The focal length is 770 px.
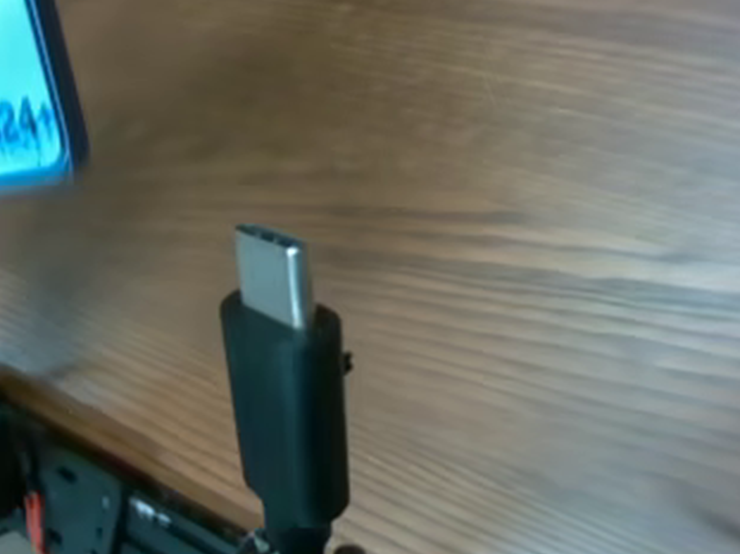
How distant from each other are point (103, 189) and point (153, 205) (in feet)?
0.151

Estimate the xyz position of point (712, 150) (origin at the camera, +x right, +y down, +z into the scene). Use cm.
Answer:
(13.7, -5.0, 31.9)

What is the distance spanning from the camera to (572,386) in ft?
1.124

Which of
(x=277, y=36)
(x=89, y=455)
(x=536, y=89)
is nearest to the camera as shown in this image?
(x=536, y=89)

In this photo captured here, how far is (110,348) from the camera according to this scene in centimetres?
47.8

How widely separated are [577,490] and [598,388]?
0.046 meters

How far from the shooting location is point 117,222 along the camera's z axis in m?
0.477

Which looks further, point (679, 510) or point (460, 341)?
point (460, 341)

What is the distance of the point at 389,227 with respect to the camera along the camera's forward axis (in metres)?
0.387

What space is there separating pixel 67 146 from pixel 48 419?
1.246 ft

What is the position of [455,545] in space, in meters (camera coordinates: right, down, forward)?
(0.040, 0.128, 0.366)

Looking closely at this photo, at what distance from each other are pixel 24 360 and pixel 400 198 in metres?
0.301

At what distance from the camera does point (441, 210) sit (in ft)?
1.227

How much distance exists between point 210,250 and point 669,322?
0.247 metres

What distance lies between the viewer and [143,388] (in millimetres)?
464

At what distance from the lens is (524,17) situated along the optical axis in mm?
358

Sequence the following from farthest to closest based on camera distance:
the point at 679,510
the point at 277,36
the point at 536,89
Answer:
the point at 277,36, the point at 536,89, the point at 679,510

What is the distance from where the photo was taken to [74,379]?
493mm

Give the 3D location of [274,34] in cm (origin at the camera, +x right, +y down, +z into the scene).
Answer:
(-5.2, -13.2, 42.3)

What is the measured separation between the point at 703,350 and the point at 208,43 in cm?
30.9

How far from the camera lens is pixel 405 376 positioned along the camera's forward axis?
0.380 m

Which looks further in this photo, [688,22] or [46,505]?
[46,505]

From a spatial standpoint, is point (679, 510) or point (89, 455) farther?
point (89, 455)
